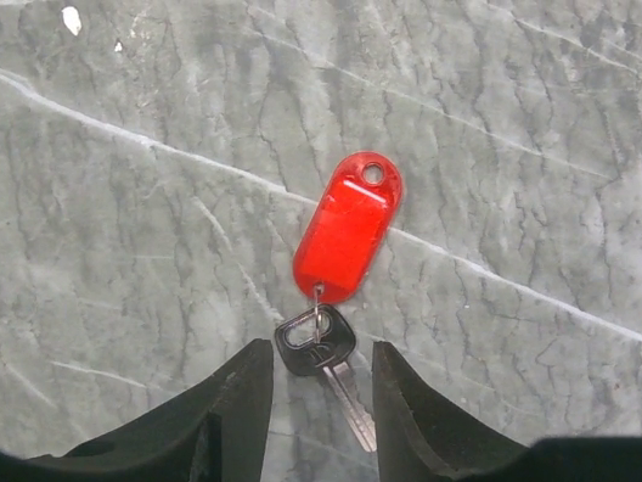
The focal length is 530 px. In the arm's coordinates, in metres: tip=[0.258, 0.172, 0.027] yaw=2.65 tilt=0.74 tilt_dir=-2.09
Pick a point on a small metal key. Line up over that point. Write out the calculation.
Small metal key: at (331, 353)
Going straight down, the gripper lands at: (319, 339)
Gap right in the image ≈ 0.004 m
Gap up in the image ≈ -0.005 m
Image right, in the arm's axes = (cos(yaw), sin(yaw)) = (cos(2.65), sin(2.65)) = (-0.882, 0.472)
Image up, in the arm's axes = (-sin(yaw), cos(yaw)) = (-0.472, -0.882)
Move = gap right * image right + gap up * image up = 0.004 * (-0.882, 0.472) + (-0.005) * (-0.472, -0.882) = (-0.001, 0.006) m
New position = tip + move = (0.258, 0.172) + (-0.001, 0.006) = (0.257, 0.178) m
Distance to move = sqrt((-0.001)^2 + 0.006^2) = 0.006 m
Lined up before the move (within 0.02 m)? 0.006 < 0.02, so yes
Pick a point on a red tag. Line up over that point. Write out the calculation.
Red tag: at (347, 228)
Going straight down, the gripper lands at: (319, 339)
Gap right in the image ≈ 0.008 m
Gap up in the image ≈ 0.035 m
Image right, in the arm's axes = (cos(yaw), sin(yaw)) = (cos(2.65), sin(2.65)) = (-0.882, 0.472)
Image up, in the arm's axes = (-sin(yaw), cos(yaw)) = (-0.472, -0.882)
Move = gap right * image right + gap up * image up = 0.008 * (-0.882, 0.472) + 0.035 * (-0.472, -0.882) = (-0.024, -0.027) m
New position = tip + move = (0.258, 0.172) + (-0.024, -0.027) = (0.234, 0.145) m
Distance to move = sqrt((-0.024)^2 + (-0.027)^2) = 0.036 m
Lined up before the move (within 0.02 m)? 0.036 >= 0.02, so no
